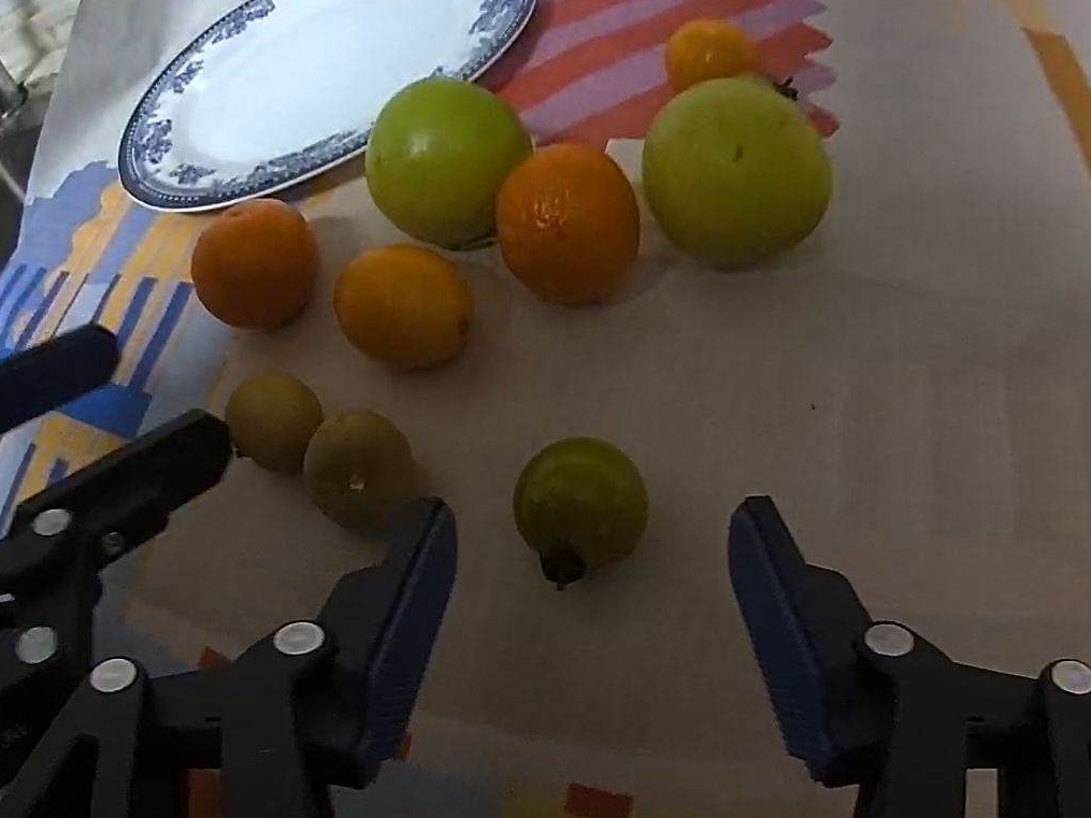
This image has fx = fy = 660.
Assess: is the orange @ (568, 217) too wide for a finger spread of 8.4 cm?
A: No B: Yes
A
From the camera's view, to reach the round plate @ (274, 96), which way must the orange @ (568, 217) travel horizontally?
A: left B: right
A
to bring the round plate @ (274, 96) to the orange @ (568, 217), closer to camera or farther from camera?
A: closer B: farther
A
